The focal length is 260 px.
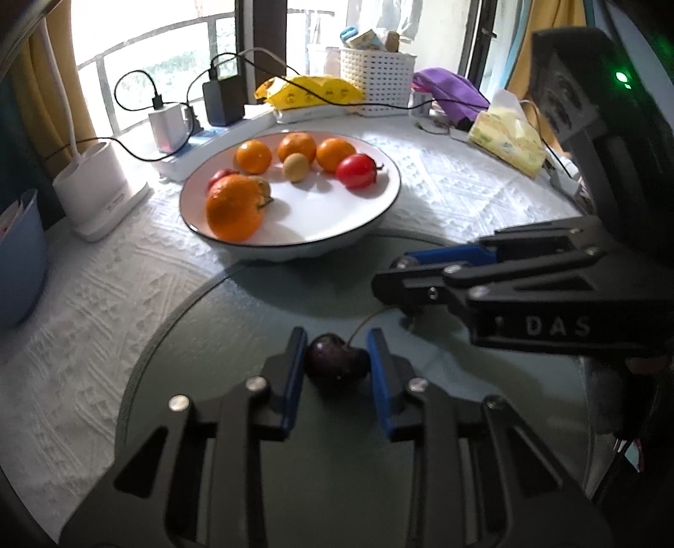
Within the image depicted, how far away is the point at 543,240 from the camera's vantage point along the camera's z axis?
0.104 metres

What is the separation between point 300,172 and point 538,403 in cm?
25.2

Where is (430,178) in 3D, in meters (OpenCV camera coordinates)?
(0.101, -0.099, 0.249)

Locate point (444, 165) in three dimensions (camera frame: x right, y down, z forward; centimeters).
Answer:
(13.0, -12.7, 27.0)

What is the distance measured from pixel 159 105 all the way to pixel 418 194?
0.308m

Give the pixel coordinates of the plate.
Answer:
(381,202)

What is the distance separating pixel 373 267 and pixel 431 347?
0.212 ft

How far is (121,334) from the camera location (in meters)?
0.127

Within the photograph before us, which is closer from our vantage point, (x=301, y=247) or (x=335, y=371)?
(x=335, y=371)

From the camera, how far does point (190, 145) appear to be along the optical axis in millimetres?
240

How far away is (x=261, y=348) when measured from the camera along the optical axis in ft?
0.432

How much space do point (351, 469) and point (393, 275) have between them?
98 millimetres

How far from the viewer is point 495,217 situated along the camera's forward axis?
218 mm

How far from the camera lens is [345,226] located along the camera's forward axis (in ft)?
0.599

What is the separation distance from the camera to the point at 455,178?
0.835 ft

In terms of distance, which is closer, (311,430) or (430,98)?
(311,430)

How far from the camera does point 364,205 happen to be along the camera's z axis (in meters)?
0.199

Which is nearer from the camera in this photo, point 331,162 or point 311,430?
point 311,430
